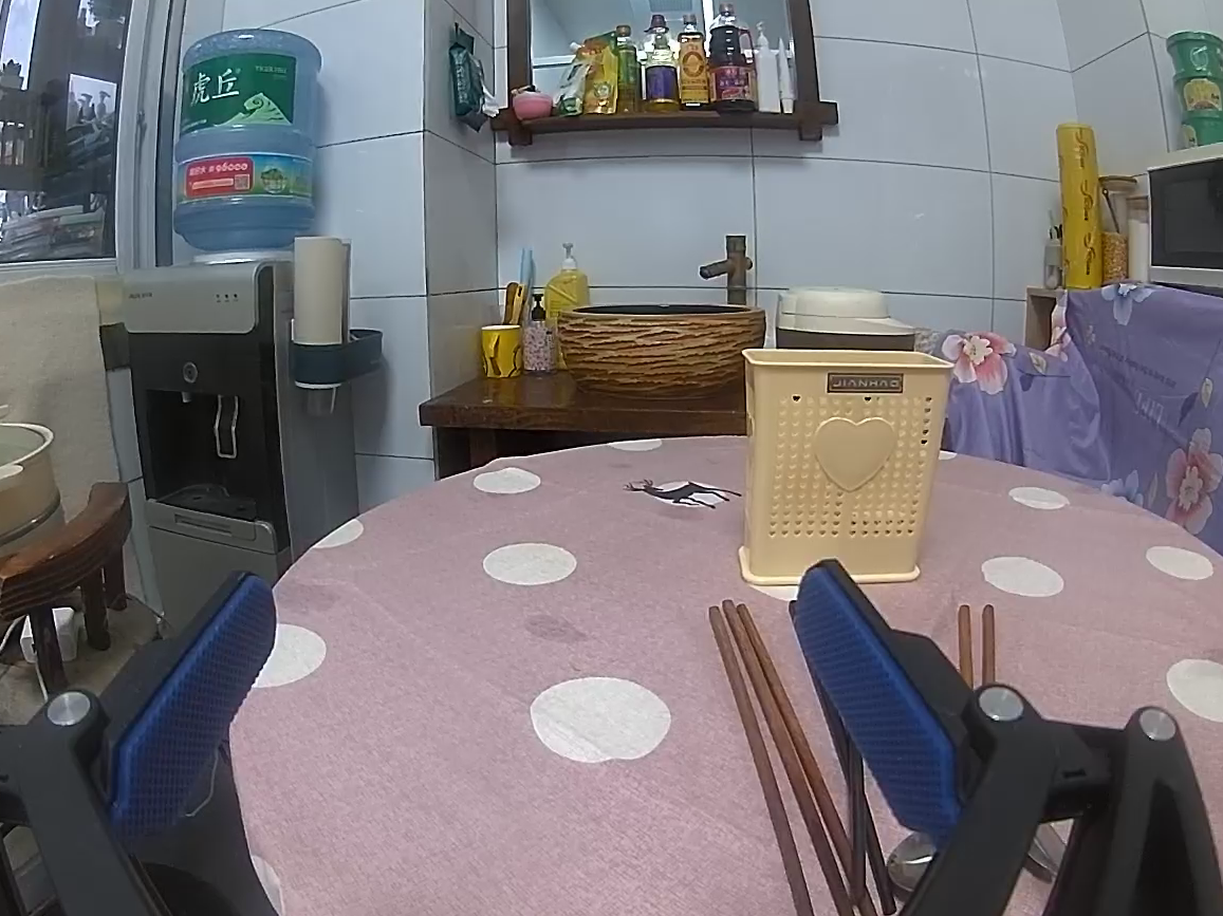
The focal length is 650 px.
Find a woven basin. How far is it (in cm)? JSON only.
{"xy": [630, 350], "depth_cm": 103.6}
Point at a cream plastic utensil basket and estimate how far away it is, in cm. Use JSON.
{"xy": [848, 431], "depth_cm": 38.1}
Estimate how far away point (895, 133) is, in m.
1.229
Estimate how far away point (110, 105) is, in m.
0.958
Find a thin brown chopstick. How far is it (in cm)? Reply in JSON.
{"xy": [719, 627], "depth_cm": 35.8}
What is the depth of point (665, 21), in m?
1.257
